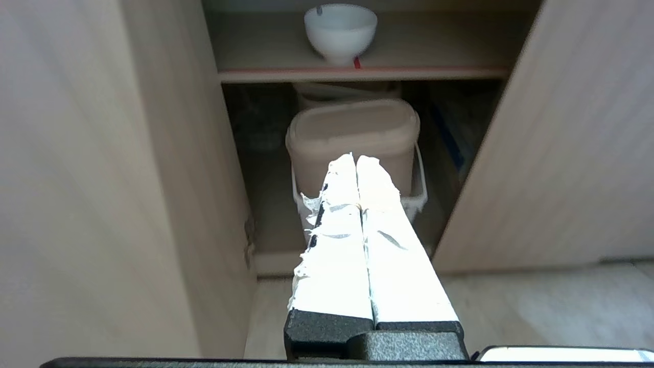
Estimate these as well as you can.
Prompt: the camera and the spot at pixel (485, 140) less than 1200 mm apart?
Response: Yes.

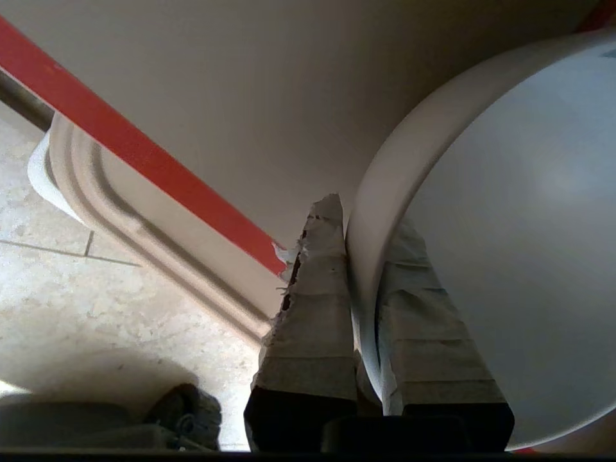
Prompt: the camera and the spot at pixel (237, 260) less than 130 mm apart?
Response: No.

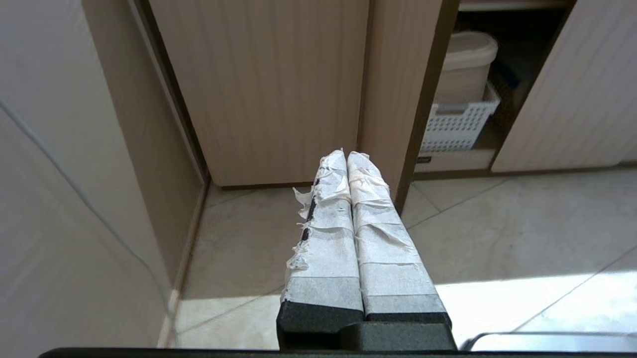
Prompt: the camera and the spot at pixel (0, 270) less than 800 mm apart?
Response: Yes.

